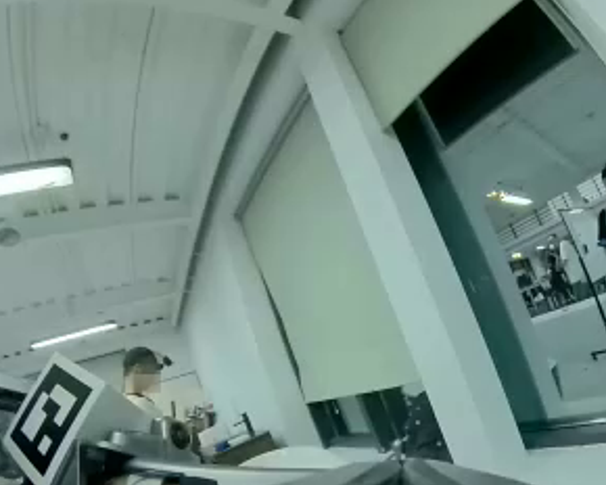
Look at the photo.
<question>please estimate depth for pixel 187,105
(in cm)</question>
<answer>It's about 201.0 cm away.</answer>
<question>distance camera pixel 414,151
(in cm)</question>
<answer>Depth: 145.9 cm.</answer>
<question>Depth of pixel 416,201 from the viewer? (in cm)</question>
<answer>I'd estimate 109.9 cm.</answer>
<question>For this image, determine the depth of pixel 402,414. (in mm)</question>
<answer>Estimated at 1521 mm.</answer>
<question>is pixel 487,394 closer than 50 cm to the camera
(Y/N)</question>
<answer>N</answer>
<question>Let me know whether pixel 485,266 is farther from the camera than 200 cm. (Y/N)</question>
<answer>N</answer>
